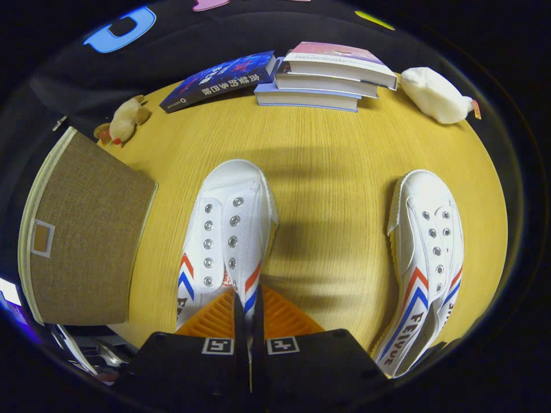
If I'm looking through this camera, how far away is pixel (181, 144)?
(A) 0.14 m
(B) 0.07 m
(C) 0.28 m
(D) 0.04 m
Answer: (C) 0.28 m
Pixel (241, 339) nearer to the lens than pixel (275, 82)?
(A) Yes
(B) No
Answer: (A) Yes
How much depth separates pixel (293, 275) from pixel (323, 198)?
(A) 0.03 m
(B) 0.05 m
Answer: (A) 0.03 m
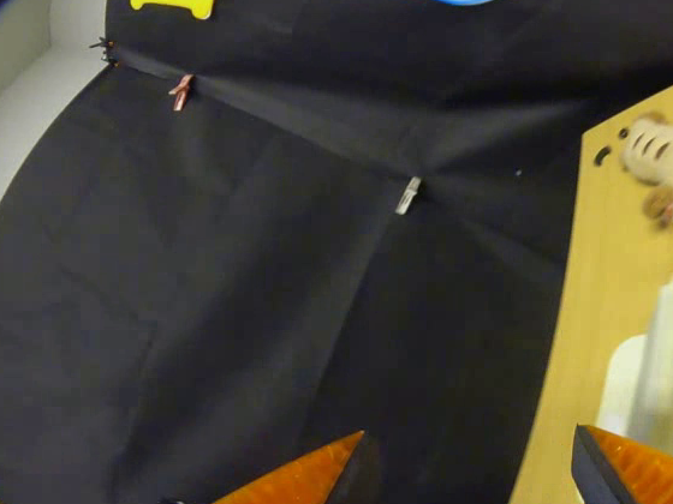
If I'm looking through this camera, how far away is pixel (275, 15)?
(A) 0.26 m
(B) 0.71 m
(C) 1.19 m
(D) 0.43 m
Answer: (B) 0.71 m
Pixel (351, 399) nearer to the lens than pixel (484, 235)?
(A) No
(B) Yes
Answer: (B) Yes
